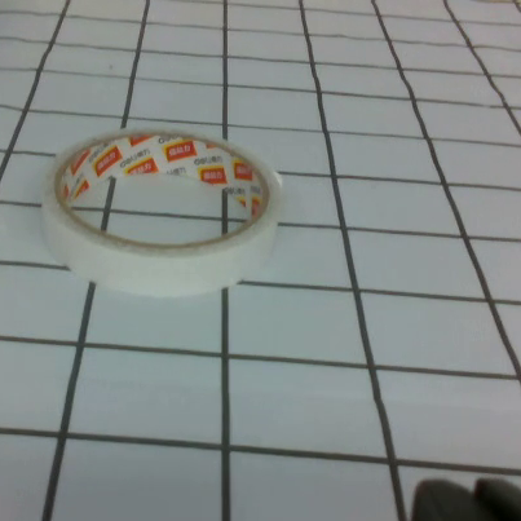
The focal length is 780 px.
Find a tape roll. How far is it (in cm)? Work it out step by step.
Position in the image: (160, 270)
Edges: (43, 212), (278, 212)
Size in pixels = 278 - 43 = 235 px
Physical size ≈ 9.0 cm
Distance = focal length × physical size / size in pixels = 780 × 9.0 / 235 = 29.9 cm
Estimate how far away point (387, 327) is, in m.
0.28
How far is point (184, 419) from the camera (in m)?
0.24
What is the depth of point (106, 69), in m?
0.43
